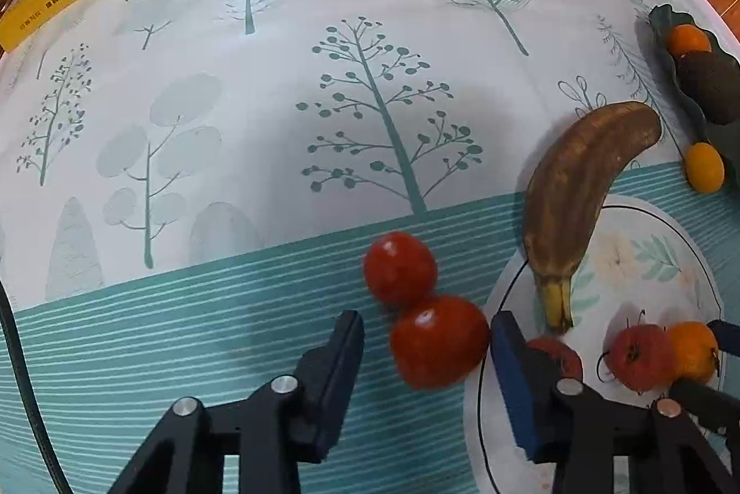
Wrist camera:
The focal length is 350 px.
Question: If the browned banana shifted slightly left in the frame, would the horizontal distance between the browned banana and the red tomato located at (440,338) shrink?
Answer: yes

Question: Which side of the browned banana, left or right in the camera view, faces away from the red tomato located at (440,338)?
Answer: right

